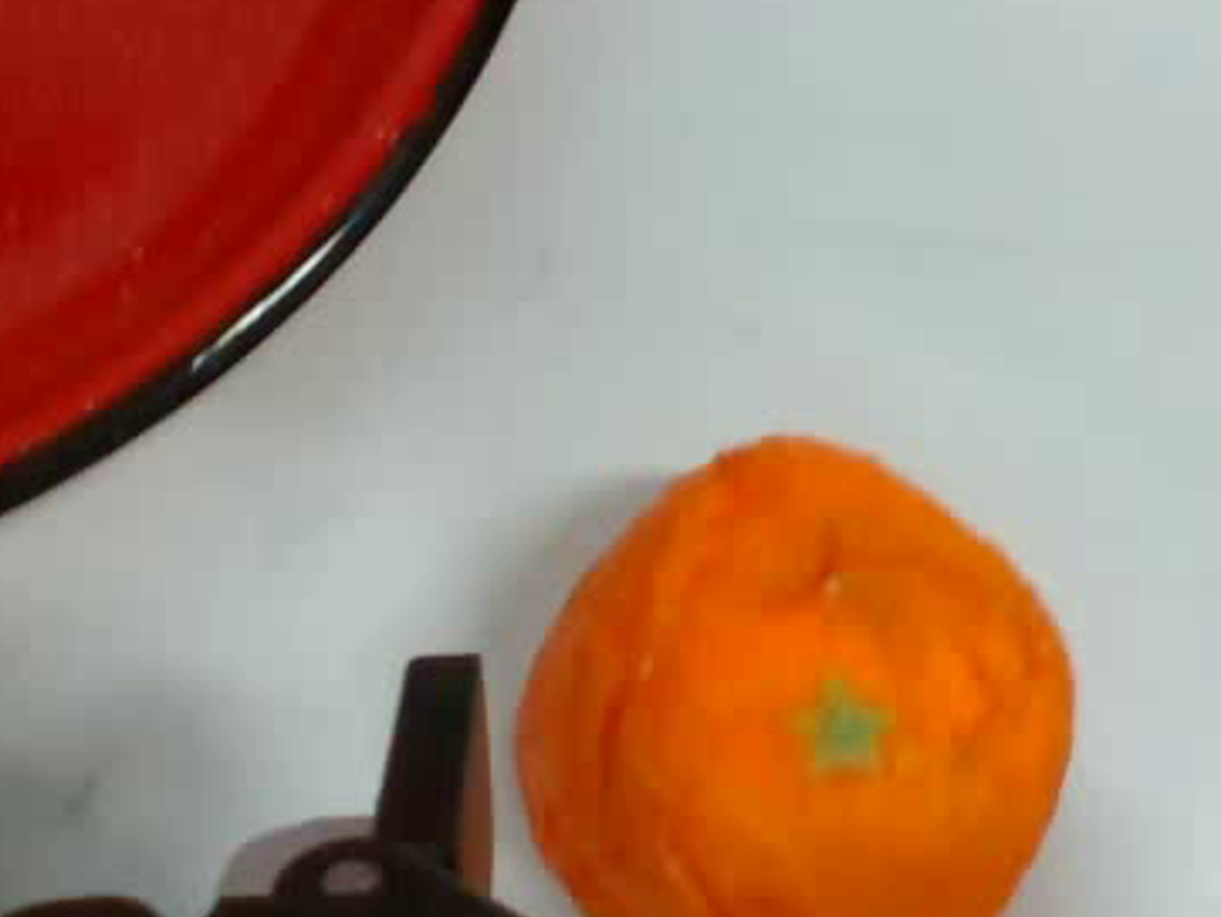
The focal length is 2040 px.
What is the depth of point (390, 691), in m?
0.24
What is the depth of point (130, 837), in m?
0.24
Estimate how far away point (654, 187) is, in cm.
26.3
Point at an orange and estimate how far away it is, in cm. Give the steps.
Pixel: (799, 719)
Edge pixels: (566, 603), (1040, 849)
Size in the image = sqrt((1040 - 566)**2 + (849 - 603)**2) = 534 px
Physical size ~ 5.5 cm
Distance from the camera = focal length * physical size / size in the image = 2040 * 5.5 / 534 = 21.0 cm
